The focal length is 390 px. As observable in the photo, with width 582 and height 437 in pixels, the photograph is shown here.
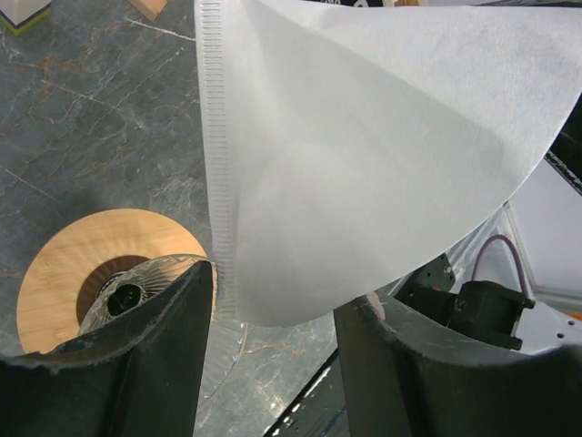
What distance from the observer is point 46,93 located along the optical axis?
0.295 m

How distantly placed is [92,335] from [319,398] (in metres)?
0.431

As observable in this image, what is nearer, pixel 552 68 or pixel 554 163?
pixel 552 68

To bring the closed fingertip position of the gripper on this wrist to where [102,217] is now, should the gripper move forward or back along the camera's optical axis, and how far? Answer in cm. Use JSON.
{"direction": "forward", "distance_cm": 8.4}

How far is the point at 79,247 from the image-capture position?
0.226 m

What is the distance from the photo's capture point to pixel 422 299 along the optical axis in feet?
1.698

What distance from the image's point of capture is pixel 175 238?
0.260 m

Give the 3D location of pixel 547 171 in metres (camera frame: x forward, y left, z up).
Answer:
(0.638, -0.408, 0.074)

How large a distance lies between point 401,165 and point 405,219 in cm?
1.5

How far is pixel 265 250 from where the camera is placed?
124 millimetres

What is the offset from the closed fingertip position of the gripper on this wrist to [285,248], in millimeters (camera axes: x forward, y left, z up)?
(-28, -6, 10)

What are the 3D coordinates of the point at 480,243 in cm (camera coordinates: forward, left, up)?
(66.3, -31.4, -4.2)

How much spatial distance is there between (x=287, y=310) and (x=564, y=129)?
10.7 cm

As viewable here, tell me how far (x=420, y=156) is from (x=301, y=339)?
1.235ft

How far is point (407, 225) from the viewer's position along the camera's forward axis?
4.26 inches

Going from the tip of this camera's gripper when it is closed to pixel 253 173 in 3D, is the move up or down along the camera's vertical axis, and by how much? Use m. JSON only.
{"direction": "up", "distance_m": 0.033}

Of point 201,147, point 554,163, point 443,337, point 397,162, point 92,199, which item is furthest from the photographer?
point 201,147

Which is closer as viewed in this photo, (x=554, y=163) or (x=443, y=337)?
(x=443, y=337)

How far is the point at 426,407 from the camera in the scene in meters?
0.058

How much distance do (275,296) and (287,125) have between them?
55 mm

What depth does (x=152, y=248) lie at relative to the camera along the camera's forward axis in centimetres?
25.1

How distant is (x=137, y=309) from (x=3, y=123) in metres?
0.268

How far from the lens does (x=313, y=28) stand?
4.05 inches

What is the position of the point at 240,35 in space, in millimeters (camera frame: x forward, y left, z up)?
(105, 14, 49)

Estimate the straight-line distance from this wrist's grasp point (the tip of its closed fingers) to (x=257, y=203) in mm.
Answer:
37

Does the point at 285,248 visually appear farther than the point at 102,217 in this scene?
No

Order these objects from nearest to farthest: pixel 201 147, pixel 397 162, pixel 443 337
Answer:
pixel 443 337
pixel 397 162
pixel 201 147
